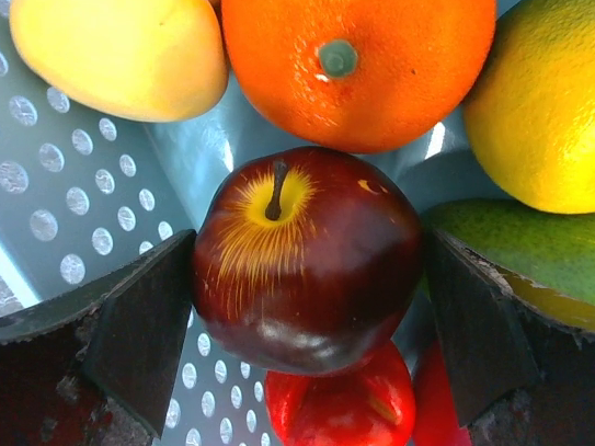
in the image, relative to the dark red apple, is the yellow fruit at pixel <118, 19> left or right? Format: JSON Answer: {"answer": "left"}
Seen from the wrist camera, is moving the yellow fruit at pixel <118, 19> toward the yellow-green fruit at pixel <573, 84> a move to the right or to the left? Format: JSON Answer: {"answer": "right"}
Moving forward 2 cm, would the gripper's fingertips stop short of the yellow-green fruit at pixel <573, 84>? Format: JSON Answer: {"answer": false}
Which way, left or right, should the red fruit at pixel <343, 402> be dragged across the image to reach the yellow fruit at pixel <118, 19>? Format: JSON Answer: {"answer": "left"}
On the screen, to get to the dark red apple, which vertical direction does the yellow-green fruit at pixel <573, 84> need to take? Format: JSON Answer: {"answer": "down"}
